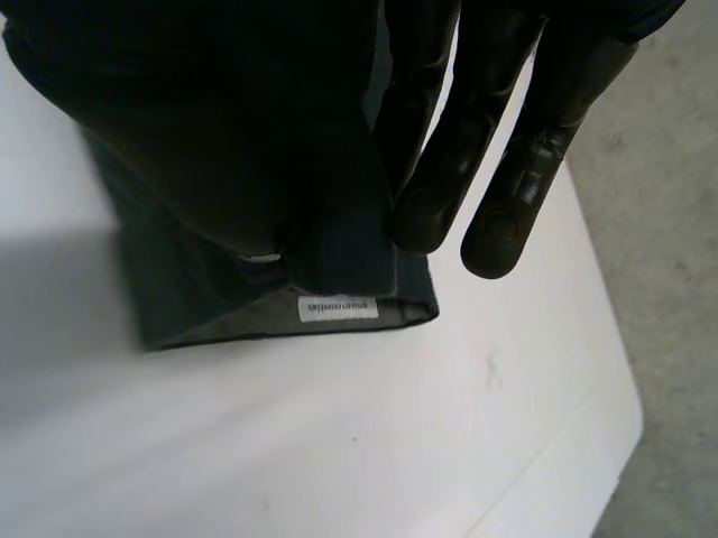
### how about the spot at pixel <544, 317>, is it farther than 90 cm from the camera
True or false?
False

